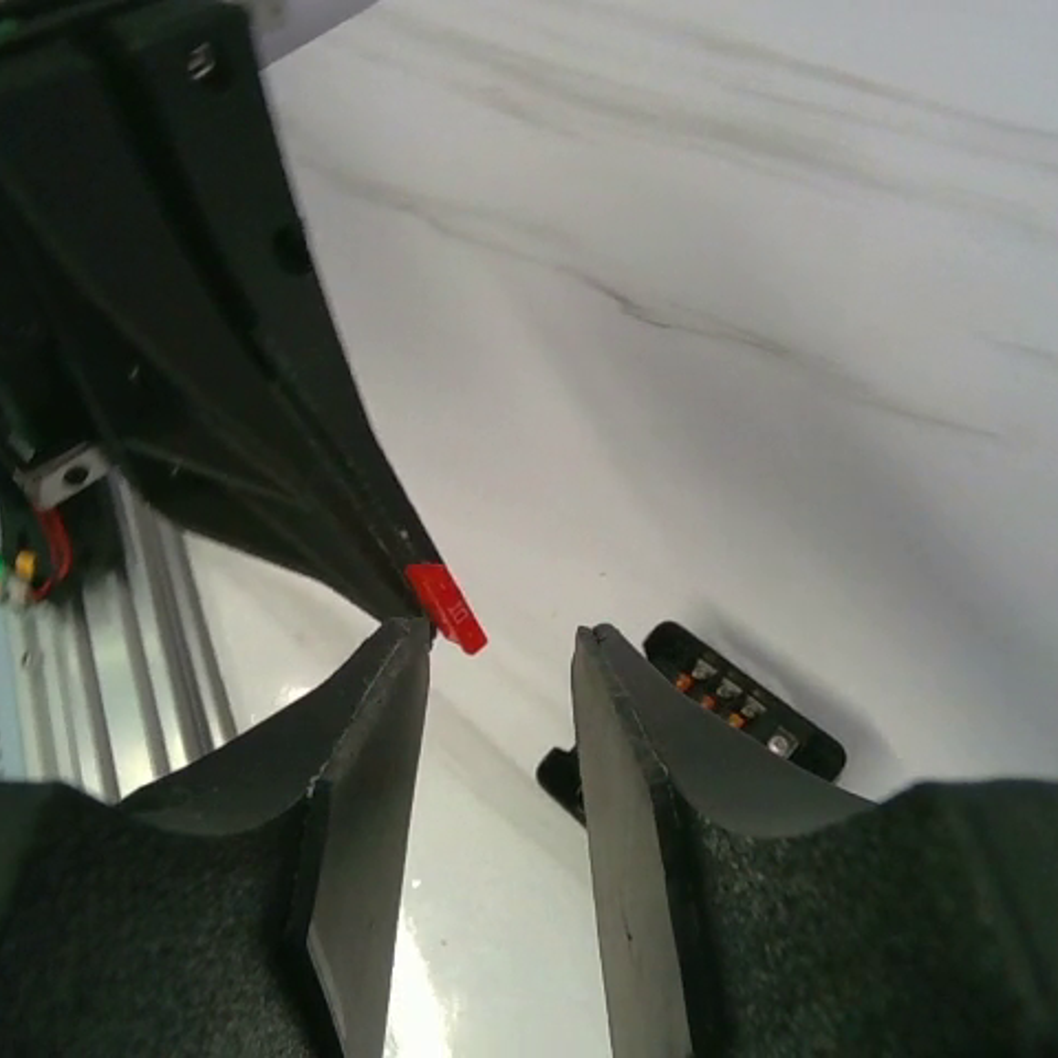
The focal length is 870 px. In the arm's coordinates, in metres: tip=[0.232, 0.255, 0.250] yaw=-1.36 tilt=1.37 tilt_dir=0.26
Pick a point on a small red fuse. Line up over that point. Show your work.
Small red fuse: pixel (446, 607)
Spot straight below the gripper: (652, 840)
Gap right in the picture ≈ -0.013 m
Gap up in the picture ≈ 0.015 m
Picture right, in the arm's axes = (cos(yaw), sin(yaw)) = (cos(-1.36), sin(-1.36)) = (0.209, -0.978)
Picture up, in the arm's axes = (-sin(yaw), cos(yaw)) = (0.978, 0.209)
Move = gap right * picture right + gap up * picture up = -0.013 * (0.209, -0.978) + 0.015 * (0.978, 0.209) = (0.012, 0.016) m
New position = tip + move = (0.232, 0.255) + (0.012, 0.016) = (0.244, 0.271) m
Length of the move = sqrt(0.012^2 + 0.016^2) = 0.02000 m
Lined up before moving (within 0.02 m)? 0.02000 >= 0.02, so no
